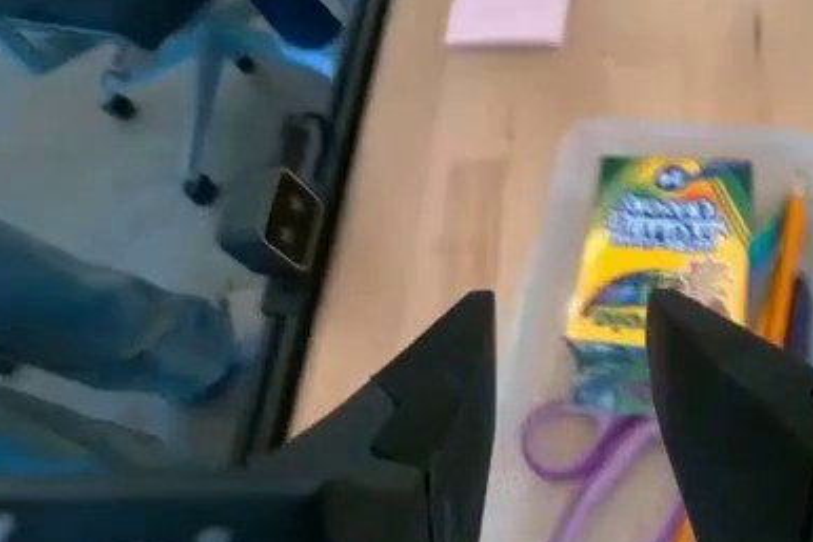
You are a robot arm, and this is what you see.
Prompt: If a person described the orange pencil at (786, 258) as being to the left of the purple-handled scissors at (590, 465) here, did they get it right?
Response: no

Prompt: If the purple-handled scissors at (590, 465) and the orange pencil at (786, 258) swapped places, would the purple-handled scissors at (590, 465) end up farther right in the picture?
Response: yes

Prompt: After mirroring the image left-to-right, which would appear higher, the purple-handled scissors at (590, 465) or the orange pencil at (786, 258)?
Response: the orange pencil

